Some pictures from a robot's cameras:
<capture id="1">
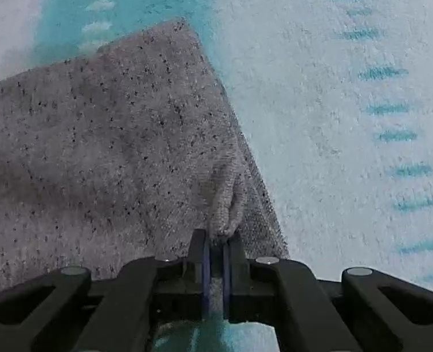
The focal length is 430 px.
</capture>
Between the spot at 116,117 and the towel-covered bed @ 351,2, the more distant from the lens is the towel-covered bed @ 351,2.
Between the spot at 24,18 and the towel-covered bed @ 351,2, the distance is 0.21 m.
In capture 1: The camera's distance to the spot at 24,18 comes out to 0.25 m.
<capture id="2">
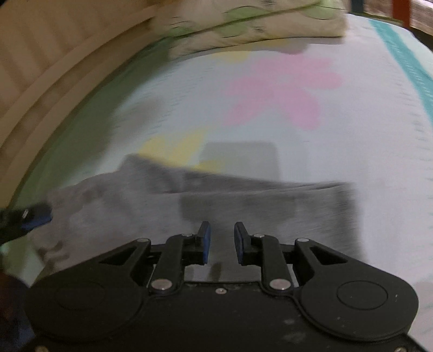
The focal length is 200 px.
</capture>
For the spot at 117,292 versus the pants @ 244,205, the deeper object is the pants @ 244,205.
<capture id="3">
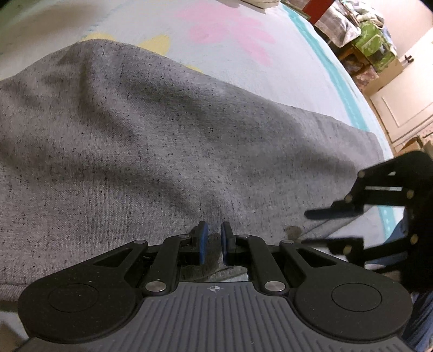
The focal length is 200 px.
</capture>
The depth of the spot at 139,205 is 0.15 m.
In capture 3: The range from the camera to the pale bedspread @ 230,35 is 0.32 m.
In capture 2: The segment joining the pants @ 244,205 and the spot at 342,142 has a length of 0.17 m.
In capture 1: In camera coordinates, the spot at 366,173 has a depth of 0.19 m.
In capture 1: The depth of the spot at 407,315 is 0.08 m.
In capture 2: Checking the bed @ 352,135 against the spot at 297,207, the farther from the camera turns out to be the bed @ 352,135.
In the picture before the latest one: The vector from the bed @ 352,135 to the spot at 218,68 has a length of 0.39 m.
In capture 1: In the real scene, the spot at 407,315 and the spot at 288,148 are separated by 0.13 m, point to point.
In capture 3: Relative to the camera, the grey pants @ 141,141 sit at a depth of 0.16 m.
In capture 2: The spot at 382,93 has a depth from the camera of 0.27 m.
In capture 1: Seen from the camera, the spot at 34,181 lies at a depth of 0.18 m.
